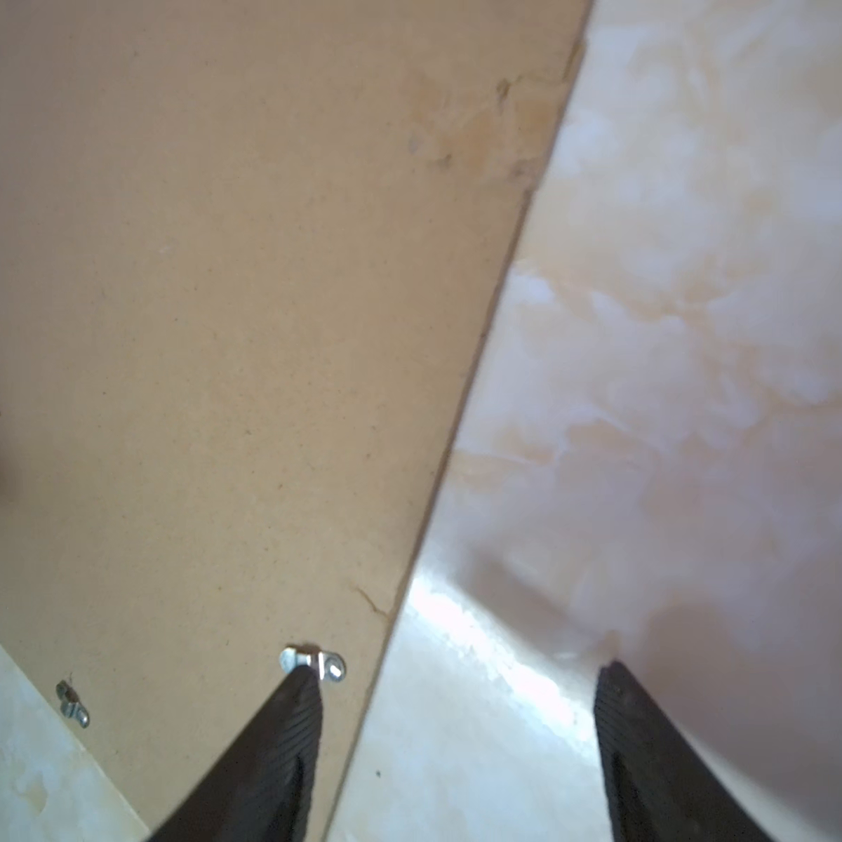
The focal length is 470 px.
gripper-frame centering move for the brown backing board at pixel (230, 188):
left: 66 mm; up: 83 mm
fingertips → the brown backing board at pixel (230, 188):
145 mm
